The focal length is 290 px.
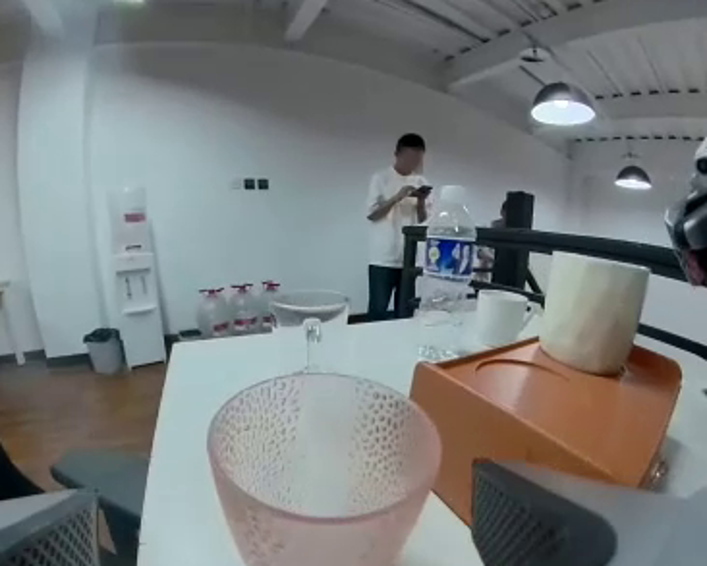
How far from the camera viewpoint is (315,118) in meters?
2.519

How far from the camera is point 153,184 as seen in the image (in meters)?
1.940

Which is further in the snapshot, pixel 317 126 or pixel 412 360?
pixel 317 126

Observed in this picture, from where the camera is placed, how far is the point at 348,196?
2743 millimetres

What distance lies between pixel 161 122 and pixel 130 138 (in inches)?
10.72

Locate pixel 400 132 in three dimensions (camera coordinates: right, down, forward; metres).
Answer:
(0.503, -1.500, 2.895)

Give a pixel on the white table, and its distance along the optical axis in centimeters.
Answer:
[188, 476], 14.8 centimeters

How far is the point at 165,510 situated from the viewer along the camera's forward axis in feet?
0.381

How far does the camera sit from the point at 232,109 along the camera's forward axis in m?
2.183

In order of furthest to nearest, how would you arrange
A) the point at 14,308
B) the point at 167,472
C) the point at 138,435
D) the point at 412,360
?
the point at 14,308 → the point at 138,435 → the point at 412,360 → the point at 167,472

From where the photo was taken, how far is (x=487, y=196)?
11.410 feet

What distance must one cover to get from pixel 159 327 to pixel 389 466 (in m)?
2.182

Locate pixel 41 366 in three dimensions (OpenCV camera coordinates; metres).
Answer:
(-2.446, 0.567, 1.435)

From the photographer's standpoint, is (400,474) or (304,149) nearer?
(400,474)

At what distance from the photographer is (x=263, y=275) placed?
246.9 cm

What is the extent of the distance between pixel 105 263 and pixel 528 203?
10.286ft

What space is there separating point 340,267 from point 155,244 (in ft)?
5.405

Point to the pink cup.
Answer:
[323, 495]

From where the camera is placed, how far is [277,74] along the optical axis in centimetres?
230.5
